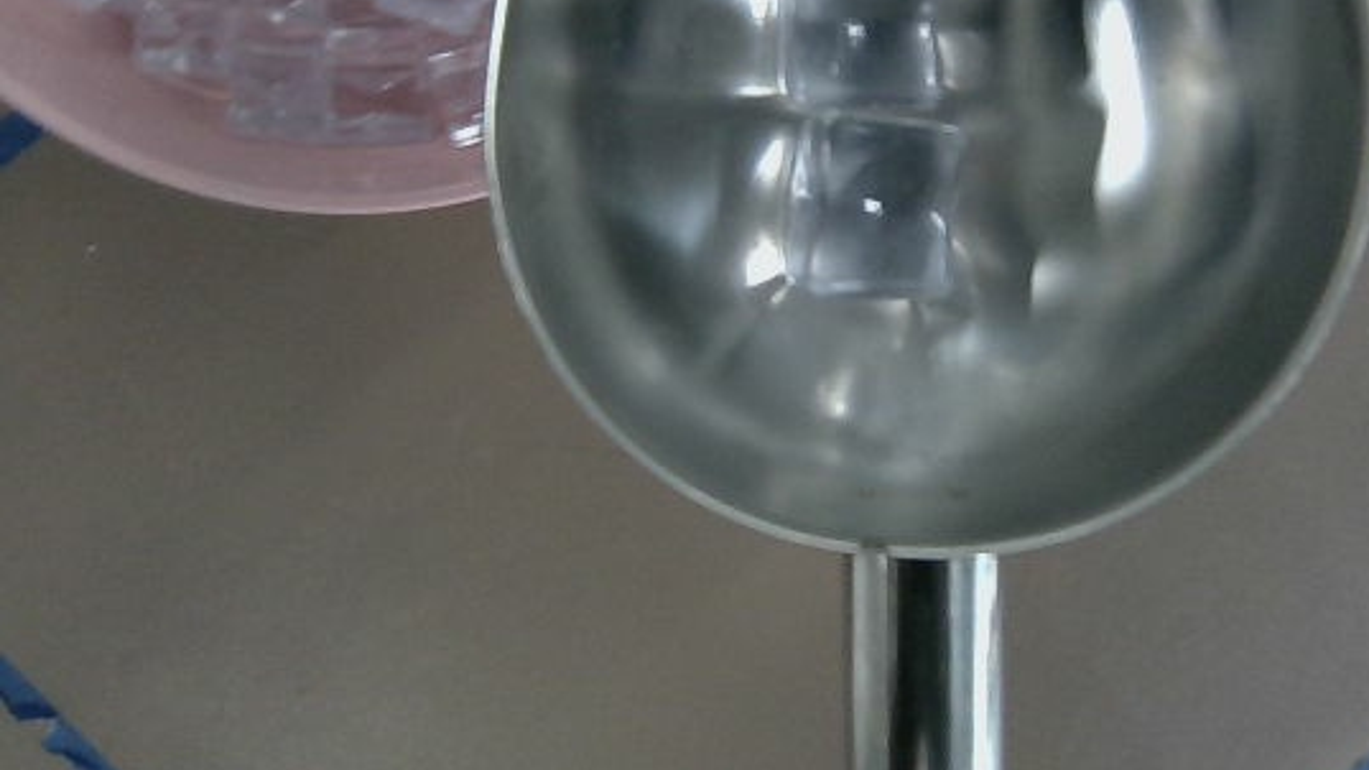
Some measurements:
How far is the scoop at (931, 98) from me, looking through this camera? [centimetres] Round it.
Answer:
The scoop at (931, 98) appears at a camera distance of 14 cm.
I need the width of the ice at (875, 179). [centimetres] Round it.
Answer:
Measured across, the ice at (875, 179) comes to 2 cm.
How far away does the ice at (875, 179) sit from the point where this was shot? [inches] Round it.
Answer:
From the viewpoint of this photo, the ice at (875, 179) is 5 in away.
